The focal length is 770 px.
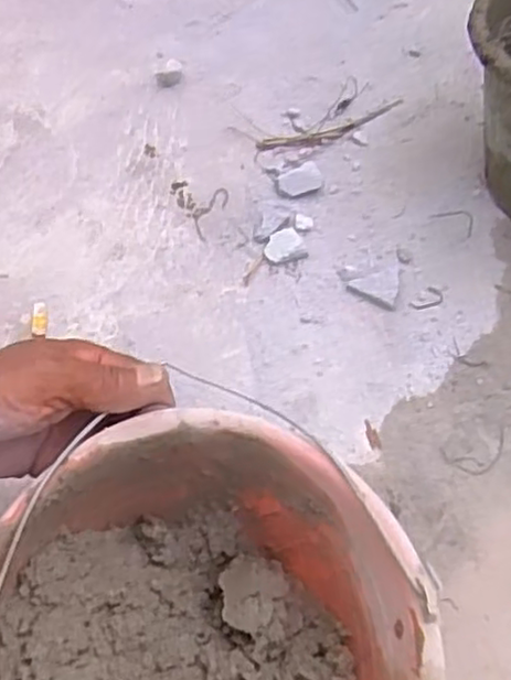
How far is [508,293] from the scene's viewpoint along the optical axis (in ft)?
2.28

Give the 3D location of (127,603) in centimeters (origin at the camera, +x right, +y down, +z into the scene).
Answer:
(-7.3, 15.0, 43.9)

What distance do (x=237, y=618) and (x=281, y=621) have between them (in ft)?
0.09

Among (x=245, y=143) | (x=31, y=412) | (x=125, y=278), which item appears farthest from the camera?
(x=245, y=143)

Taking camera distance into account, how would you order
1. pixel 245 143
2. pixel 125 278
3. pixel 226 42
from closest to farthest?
pixel 125 278 < pixel 245 143 < pixel 226 42

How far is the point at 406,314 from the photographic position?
0.67m

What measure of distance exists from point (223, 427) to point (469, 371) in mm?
288

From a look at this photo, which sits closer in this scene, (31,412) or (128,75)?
(31,412)

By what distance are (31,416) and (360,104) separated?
1.739 ft

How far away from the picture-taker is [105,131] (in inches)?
29.08

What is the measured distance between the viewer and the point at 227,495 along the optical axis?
48.9 centimetres

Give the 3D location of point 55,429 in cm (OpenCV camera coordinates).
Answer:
(-11.4, 5.1, 43.7)

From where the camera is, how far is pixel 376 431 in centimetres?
61.7

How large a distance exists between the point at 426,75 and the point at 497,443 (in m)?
0.42

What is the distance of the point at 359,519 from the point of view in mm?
430

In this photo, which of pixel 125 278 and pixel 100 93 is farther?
pixel 100 93

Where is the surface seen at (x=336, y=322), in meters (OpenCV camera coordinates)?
(0.069, -0.015, 0.660)

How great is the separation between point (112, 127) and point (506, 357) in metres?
0.43

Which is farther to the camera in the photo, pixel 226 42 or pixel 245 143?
pixel 226 42

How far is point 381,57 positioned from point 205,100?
204mm

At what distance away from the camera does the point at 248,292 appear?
2.181 ft

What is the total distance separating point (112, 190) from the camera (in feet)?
2.32

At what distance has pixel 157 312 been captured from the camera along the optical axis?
64.9 centimetres
